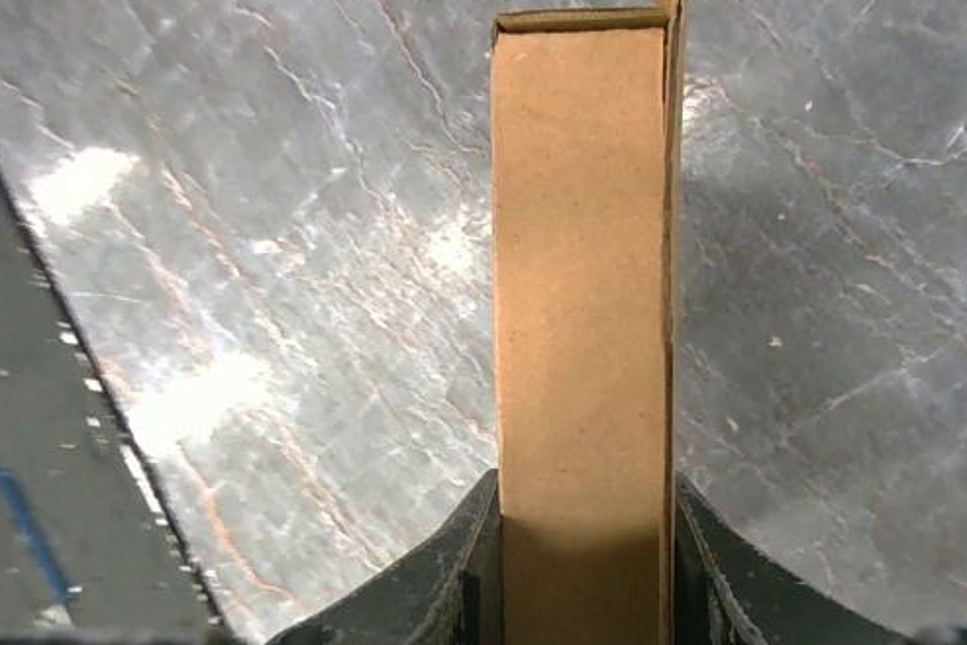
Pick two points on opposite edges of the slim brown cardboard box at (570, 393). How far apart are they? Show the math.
Actual size ≈ 2.5 cm
Edge pixels: (499, 393), (672, 394)
Size in the image = √((672 - 499)² + (394 - 393)²) = 173 px
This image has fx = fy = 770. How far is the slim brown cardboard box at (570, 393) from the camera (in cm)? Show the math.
Distance = focal length · actual size / size in the image = 770 · 2.5 / 173 = 11.1 cm
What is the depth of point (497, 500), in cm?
12.7
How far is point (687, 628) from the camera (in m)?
0.11
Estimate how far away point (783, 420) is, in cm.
21.5
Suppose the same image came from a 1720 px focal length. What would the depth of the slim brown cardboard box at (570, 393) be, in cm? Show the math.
Distance = focal length · actual size / size in the image = 1720 · 2.5 / 173 = 24.9 cm
